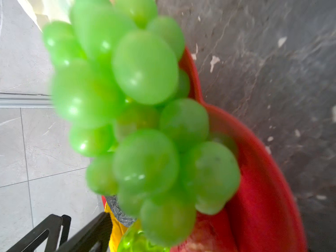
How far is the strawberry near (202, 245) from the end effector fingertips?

approx. 0.017 meters

